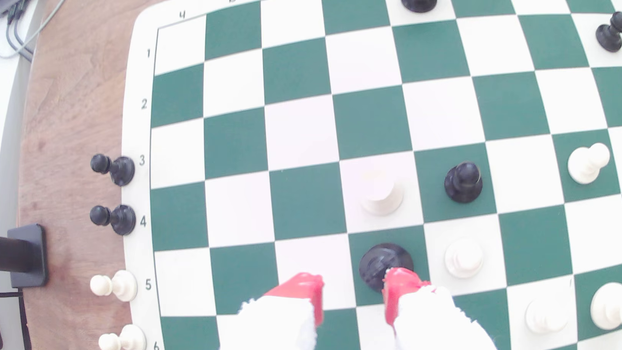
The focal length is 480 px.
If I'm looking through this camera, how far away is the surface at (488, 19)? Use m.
0.235 m

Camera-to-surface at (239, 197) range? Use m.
0.245 m

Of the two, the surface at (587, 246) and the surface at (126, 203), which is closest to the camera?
The surface at (587, 246)

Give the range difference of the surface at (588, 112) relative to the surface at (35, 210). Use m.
-0.071 m

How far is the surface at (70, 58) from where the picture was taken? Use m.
0.304 m

